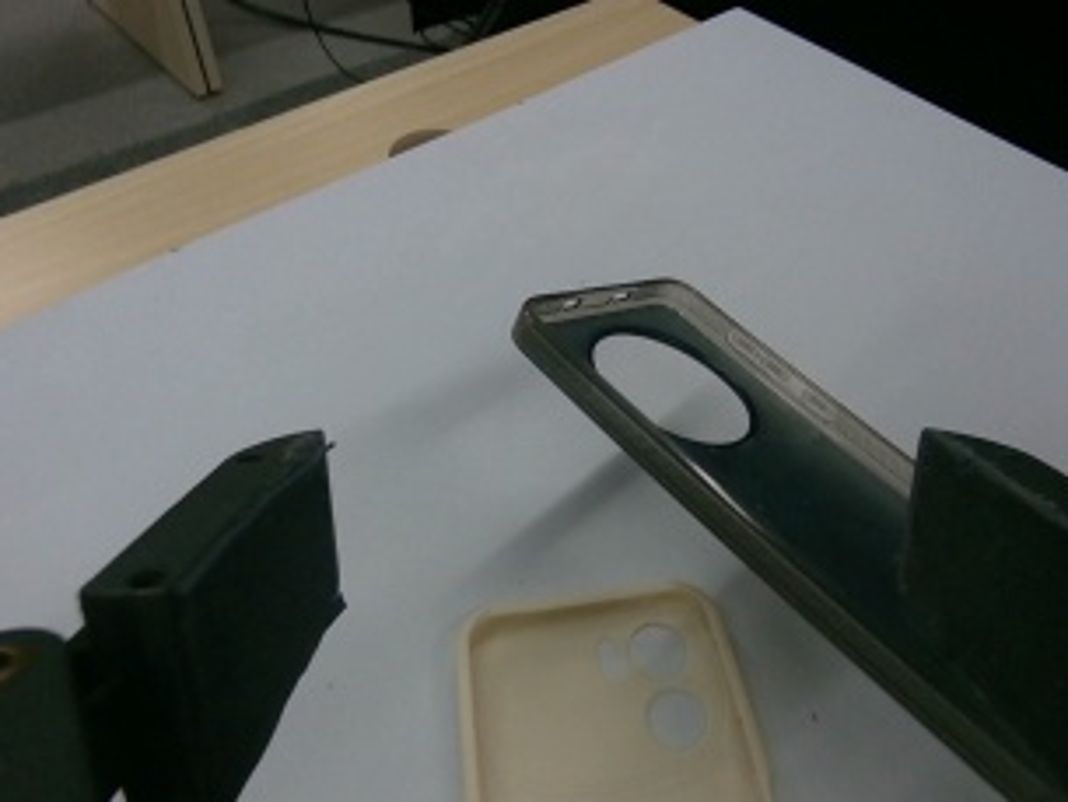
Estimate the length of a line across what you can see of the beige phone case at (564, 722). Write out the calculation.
Real size ≈ 8.4 cm
Edge pixels: (465, 729), (748, 710)
Size in the image = sqrt((748 - 465)^2 + (729 - 710)^2) = 284 px
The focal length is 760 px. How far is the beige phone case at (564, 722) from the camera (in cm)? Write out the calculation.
Distance from the camera = focal length * real size / size in the image = 760 * 8.4 / 284 = 22.5 cm
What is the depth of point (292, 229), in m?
0.34
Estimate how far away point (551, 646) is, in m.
0.24
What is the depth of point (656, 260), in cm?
34.7
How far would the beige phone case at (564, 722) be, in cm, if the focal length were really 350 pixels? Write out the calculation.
Distance from the camera = focal length * real size / size in the image = 350 * 8.4 / 284 = 10.4 cm
